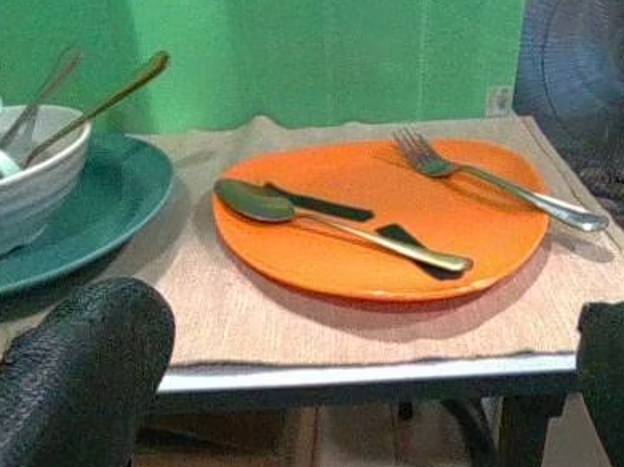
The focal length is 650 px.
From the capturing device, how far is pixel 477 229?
0.409 m

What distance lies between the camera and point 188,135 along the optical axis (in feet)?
1.908

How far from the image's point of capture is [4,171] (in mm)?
363

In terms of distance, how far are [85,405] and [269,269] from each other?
0.294 metres

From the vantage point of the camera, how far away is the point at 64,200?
0.452m

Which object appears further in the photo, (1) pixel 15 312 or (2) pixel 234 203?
(2) pixel 234 203

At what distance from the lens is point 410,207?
442mm

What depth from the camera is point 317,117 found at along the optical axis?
0.586 meters

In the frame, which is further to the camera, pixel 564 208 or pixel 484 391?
pixel 564 208

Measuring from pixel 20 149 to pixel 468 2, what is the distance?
363 millimetres

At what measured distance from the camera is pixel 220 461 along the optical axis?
0.514 meters

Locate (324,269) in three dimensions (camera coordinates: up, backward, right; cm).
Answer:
(-2.1, -37.3, 0.7)

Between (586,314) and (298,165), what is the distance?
40.6cm

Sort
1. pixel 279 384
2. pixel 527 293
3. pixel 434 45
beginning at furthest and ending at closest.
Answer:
pixel 434 45 > pixel 527 293 > pixel 279 384

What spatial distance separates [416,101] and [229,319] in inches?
12.37

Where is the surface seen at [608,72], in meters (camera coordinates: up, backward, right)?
(0.200, -0.823, 0.370)

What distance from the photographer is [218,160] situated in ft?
1.748

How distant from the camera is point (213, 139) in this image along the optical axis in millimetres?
571

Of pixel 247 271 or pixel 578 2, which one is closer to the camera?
pixel 247 271

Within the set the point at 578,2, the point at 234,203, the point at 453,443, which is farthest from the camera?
the point at 453,443

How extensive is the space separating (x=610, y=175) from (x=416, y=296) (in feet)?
2.298

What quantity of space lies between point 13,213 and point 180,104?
0.764 feet

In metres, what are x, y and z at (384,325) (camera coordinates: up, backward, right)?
(-0.048, -0.338, 0.038)
